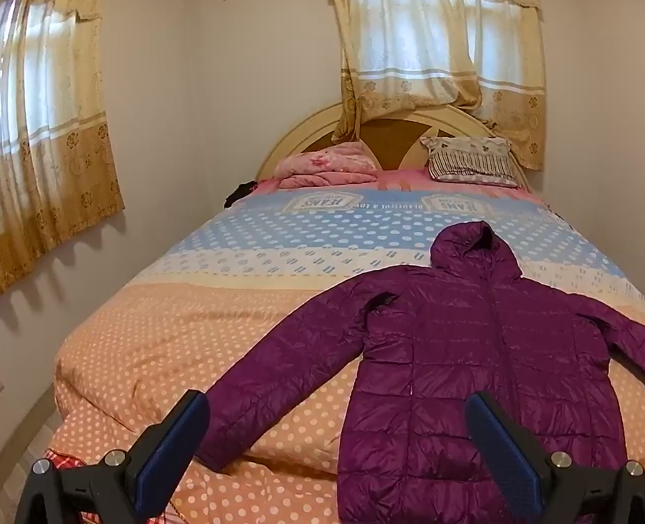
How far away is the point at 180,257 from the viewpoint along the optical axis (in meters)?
0.931

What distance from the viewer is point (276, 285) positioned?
70.8cm

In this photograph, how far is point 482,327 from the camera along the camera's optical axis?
46.1 centimetres

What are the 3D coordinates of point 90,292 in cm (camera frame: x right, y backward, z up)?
(-128.6, -133.8, -12.1)

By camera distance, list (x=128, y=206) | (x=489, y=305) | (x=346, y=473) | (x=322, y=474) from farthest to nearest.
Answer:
(x=128, y=206), (x=489, y=305), (x=322, y=474), (x=346, y=473)

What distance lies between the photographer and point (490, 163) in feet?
5.230

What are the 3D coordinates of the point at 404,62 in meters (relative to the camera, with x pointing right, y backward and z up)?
(0.492, -1.610, 1.289)

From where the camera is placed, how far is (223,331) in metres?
0.562

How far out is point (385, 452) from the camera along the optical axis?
301 mm

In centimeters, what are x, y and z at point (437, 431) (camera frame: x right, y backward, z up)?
(13.8, -30.9, -19.9)

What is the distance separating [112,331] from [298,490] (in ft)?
1.803

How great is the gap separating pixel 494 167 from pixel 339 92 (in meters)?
1.098

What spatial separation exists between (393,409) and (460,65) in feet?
6.607

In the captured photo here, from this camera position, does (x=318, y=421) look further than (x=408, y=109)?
No

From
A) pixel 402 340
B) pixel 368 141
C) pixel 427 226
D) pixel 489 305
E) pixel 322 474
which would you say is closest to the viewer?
pixel 322 474

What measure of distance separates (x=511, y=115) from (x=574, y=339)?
1868 mm

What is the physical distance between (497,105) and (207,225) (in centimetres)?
191.7

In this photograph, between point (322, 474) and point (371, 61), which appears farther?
point (371, 61)

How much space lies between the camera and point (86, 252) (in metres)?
1.309

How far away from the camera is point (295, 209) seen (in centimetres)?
127.3

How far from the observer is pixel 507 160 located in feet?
5.289

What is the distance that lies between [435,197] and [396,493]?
1274 millimetres

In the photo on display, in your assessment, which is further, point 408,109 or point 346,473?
point 408,109
